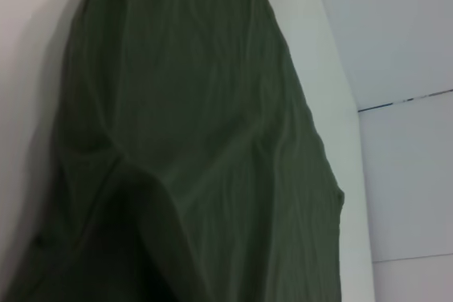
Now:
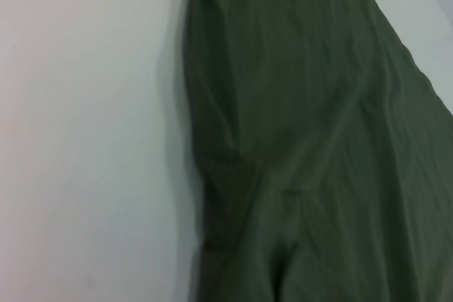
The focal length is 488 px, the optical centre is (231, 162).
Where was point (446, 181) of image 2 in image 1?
[317, 240]
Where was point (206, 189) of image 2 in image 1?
[54, 176]
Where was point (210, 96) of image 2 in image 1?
[88, 80]
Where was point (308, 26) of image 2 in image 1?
[220, 54]
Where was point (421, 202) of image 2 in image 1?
[288, 254]
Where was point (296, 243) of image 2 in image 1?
[146, 261]
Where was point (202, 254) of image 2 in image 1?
[27, 246]
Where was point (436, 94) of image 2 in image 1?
[326, 158]
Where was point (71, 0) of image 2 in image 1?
out of view
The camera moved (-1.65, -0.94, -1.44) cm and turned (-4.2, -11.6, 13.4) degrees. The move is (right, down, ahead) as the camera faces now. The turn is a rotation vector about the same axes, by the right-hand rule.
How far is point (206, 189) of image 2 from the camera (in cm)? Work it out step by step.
Match in image 1: (54, 176)
Lens distortion: small
Corrected for the turn = (54, 176) rotated by (4.2, 11.6, -13.4) degrees = (162, 168)
Shift in x = 162 − 206 = -44 px
Pixels from centre = 162 − 231 = -69 px
Depth = (focal length × move right − pixels from centre × move ahead) / shift = (488 × (-1.65) − (-69) × (-1.44)) / (-44) = (-805.2 − 99.36) / (-44) = -904.56 / (-44) = 20.6 cm
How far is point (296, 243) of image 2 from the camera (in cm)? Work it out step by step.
Match in image 1: (146, 261)
Lens distortion: small
Corrected for the turn = (146, 261) rotated by (4.2, 11.6, -13.4) degrees = (266, 229)
Shift in x = 266 − 296 = -30 px
Pixels from centre = 266 − 231 = 35 px
Depth = (focal length × move right − pixels from centre × move ahead) / shift = (488 × (-1.65) − 35 × (-1.44)) / (-30) = (-805.2 − (-50.4)) / (-30) = -754.8 / (-30) = 25.2 cm
